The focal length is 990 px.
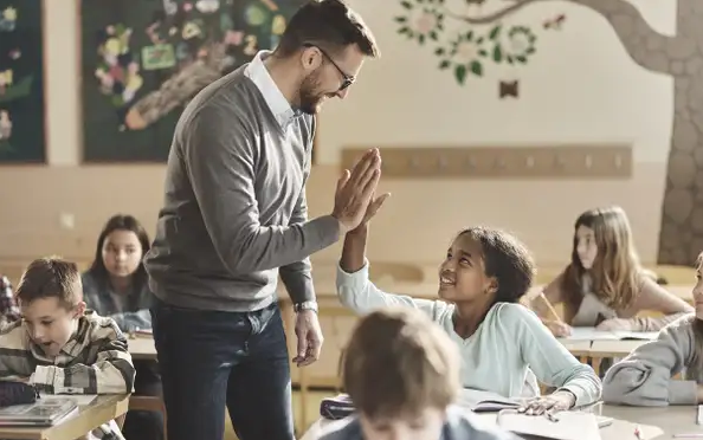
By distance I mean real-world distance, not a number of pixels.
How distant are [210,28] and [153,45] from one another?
34 centimetres

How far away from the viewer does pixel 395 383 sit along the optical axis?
1.35m

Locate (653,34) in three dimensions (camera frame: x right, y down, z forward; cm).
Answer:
(155, -95, 507)

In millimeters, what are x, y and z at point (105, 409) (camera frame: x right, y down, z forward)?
(-624, 482, 2516)

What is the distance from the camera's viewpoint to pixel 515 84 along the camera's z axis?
5.21 m

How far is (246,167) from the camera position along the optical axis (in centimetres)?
206

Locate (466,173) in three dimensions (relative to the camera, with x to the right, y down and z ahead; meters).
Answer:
(0.62, -0.25, 5.29)

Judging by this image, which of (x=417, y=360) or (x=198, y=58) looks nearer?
(x=417, y=360)

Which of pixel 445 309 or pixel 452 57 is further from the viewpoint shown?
pixel 452 57

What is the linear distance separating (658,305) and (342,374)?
3.03 meters

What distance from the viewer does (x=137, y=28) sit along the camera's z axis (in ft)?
18.1

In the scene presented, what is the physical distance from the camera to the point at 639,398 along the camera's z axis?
2.35 meters

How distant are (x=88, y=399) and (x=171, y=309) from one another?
1.82 ft

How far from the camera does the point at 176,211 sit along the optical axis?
2139 millimetres

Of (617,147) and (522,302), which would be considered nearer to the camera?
(522,302)

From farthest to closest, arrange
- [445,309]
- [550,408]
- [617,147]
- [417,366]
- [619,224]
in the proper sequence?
[617,147], [619,224], [445,309], [550,408], [417,366]

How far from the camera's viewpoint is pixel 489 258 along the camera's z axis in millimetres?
2494

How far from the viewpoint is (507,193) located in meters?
5.26

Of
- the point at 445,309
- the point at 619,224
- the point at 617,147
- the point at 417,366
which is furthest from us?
the point at 617,147

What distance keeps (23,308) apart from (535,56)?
3.23 m

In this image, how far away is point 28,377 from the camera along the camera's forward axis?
277 centimetres

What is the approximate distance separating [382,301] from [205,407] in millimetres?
542

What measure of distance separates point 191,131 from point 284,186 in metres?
0.28
